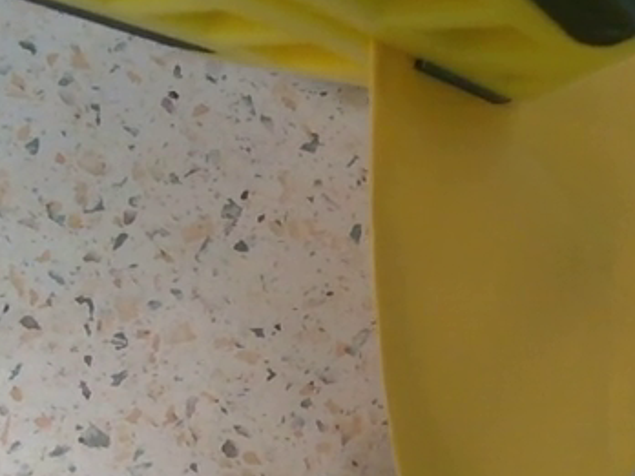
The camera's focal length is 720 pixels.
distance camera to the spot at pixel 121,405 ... 0.114 meters
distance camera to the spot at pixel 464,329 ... 0.113 meters
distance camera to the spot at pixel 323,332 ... 0.118 meters
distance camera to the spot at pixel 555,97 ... 0.122 meters
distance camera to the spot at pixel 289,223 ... 0.122 meters
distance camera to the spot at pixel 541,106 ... 0.121 meters
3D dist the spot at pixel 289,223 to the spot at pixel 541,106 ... 0.047 meters
